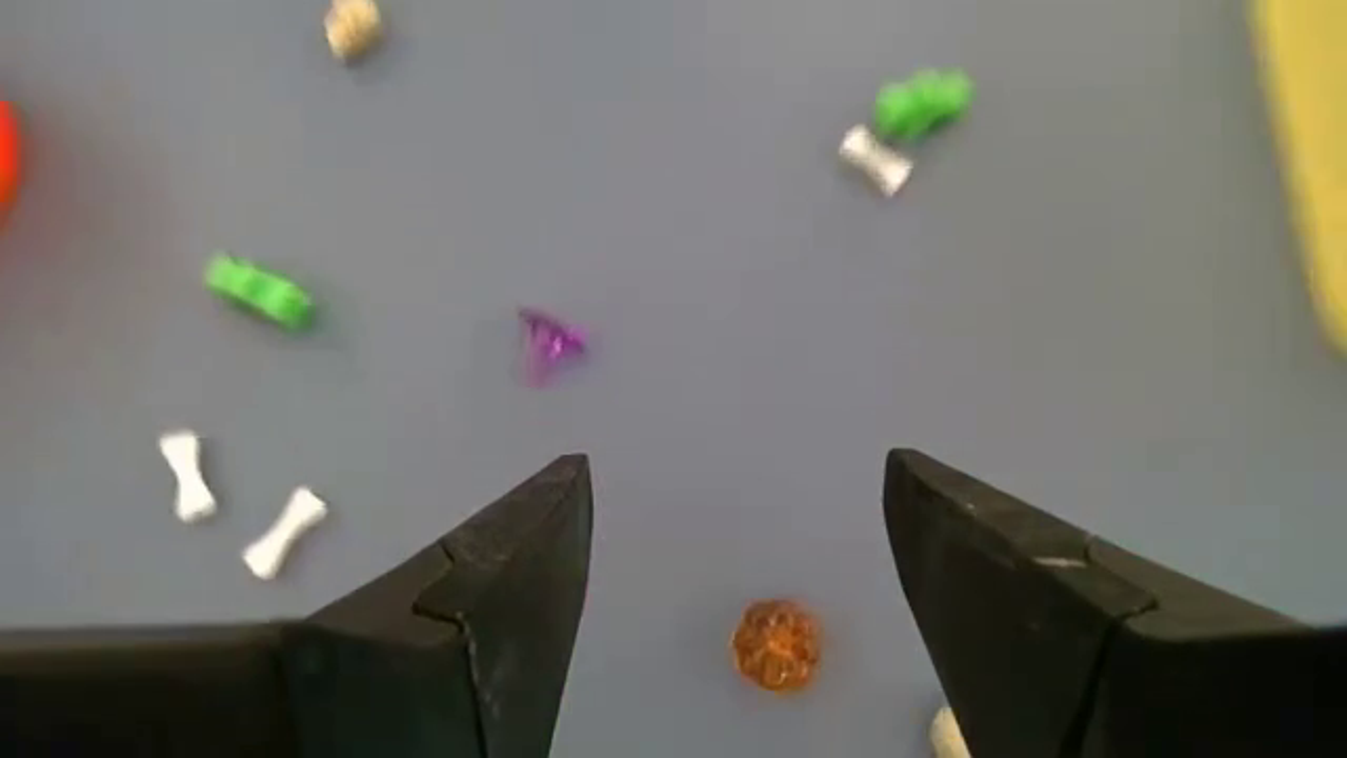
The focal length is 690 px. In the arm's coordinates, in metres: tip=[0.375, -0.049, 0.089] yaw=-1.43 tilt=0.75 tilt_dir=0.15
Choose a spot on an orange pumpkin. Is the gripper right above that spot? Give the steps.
Orange pumpkin: at (777, 645)
Spot straight below the gripper: (709, 565)
Gap right in the image ~ 0.017 m
Gap up in the image ~ -0.021 m
Image right, in the arm's axes = (cos(yaw), sin(yaw)) = (cos(-1.43), sin(-1.43)) = (0.140, -0.990)
Image up, in the arm's axes = (-sin(yaw), cos(yaw)) = (0.990, 0.140)
Move = gap right * image right + gap up * image up = 0.017 * (0.140, -0.990) + (-0.021) * (0.990, 0.140) = (-0.018, -0.020) m
Goal = tip + move = (0.375, -0.049) + (-0.018, -0.020) = (0.357, -0.069) m
Length of the move = sqrt((-0.018)**2 + (-0.020)**2) = 0.027 m
Lined up (within 0.02 m)? 0.027 >= 0.02, so no
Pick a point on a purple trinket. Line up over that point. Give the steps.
Purple trinket: at (550, 344)
Spot straight below the gripper: (709, 565)
Gap right in the image ~ -0.048 m
Gap up in the image ~ 0.065 m
Image right, in the arm's axes = (cos(yaw), sin(yaw)) = (cos(-1.43), sin(-1.43)) = (0.140, -0.990)
Image up, in the arm's axes = (-sin(yaw), cos(yaw)) = (0.990, 0.140)
Move = gap right * image right + gap up * image up = -0.048 * (0.140, -0.990) + 0.065 * (0.990, 0.140) = (0.058, 0.057) m
Goal = tip + move = (0.375, -0.049) + (0.058, 0.057) = (0.433, 0.008) m
Length of the move = sqrt(0.058**2 + 0.057**2) = 0.081 m
Lined up already (within 0.02 m)? 0.081 >= 0.02, so no
